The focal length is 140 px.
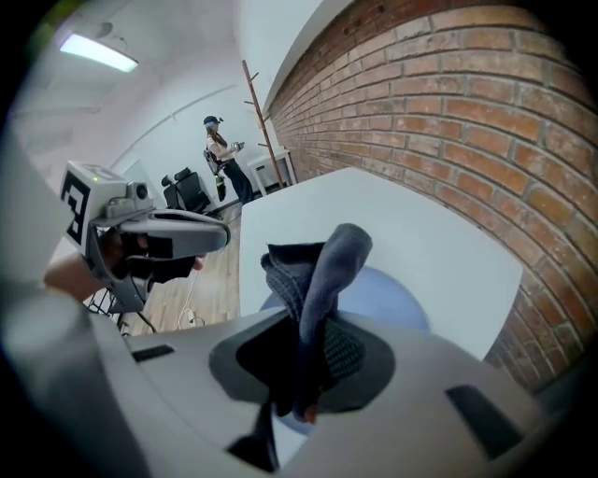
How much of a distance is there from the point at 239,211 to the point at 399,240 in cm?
249.1

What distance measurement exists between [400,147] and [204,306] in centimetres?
174.4

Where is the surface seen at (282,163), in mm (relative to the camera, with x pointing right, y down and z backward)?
(-308, -1128, -2022)

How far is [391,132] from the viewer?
38.4 centimetres

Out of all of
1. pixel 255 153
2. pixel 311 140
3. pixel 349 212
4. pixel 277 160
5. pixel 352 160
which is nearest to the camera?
pixel 349 212

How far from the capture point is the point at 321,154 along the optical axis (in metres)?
0.982

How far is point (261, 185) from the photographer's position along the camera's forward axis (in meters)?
2.074

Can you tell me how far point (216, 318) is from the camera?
38.93 inches

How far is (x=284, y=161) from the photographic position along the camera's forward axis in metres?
1.980

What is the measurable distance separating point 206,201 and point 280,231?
252.7 cm

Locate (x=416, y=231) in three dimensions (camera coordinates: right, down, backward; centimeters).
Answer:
(28.0, -1.4, -29.3)

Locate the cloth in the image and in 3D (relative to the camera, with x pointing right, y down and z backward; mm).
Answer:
(321, 271), at (13, 23, -93)

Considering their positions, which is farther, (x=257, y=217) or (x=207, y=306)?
(x=207, y=306)

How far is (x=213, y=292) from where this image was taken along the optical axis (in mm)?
1187

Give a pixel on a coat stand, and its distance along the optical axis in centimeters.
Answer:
(258,111), 94.1 centimeters

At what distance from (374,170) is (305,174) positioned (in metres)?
1.142

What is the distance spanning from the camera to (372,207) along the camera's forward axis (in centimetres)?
40.4

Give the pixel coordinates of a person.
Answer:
(220, 149)

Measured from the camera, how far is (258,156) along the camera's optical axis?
7.941 ft

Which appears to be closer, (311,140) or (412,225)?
(412,225)

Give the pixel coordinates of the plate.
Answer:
(397, 300)
